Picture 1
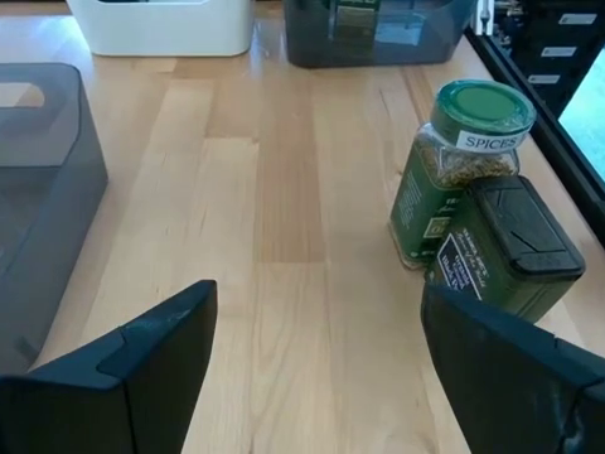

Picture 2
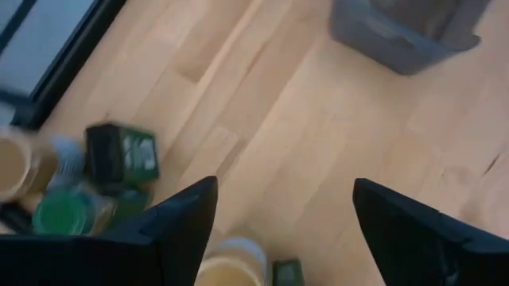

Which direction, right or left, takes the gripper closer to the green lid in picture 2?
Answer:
left
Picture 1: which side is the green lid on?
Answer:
right
